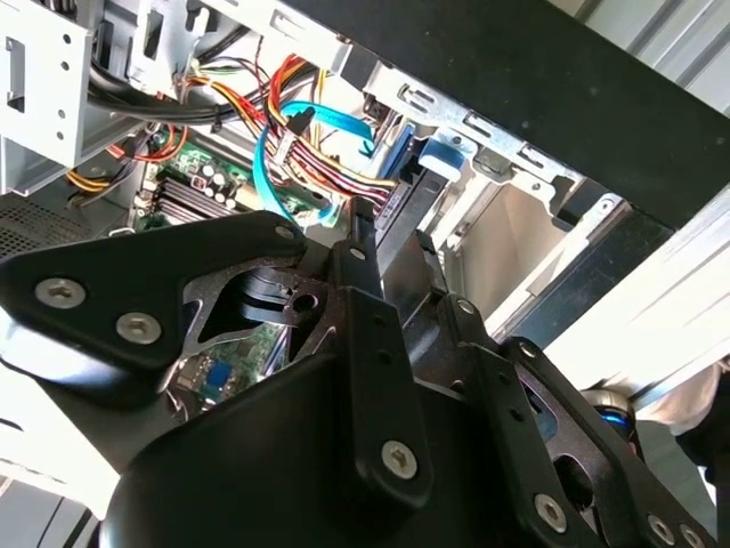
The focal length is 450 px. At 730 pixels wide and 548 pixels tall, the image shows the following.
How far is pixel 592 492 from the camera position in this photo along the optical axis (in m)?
0.09

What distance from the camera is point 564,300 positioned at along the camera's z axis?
0.18 m

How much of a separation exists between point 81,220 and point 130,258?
0.34 m

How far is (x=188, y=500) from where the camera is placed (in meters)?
0.05

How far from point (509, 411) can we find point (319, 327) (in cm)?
4.4

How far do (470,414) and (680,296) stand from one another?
374 millimetres

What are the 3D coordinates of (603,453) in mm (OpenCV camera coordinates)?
(51, 38, 94)

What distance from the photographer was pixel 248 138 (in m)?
0.34

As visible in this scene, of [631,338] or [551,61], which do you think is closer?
[551,61]

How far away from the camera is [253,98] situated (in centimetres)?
27.2

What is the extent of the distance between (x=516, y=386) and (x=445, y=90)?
0.10 m

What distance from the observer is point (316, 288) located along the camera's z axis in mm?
112

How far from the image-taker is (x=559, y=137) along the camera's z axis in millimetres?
146

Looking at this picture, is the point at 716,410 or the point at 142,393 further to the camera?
the point at 716,410

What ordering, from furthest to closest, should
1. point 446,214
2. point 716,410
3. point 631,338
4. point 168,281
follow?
point 716,410 → point 631,338 → point 446,214 → point 168,281

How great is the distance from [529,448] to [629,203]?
11.7 centimetres

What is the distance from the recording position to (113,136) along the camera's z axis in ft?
0.91

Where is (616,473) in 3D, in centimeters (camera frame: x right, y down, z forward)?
(5.1, 4.1, 9.0)

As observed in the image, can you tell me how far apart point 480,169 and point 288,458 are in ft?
0.47

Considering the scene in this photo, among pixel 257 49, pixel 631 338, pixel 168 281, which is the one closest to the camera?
pixel 168 281

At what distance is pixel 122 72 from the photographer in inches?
12.48

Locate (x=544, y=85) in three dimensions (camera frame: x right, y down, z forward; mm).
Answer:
(56, -57, 138)

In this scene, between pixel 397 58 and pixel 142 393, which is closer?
pixel 142 393
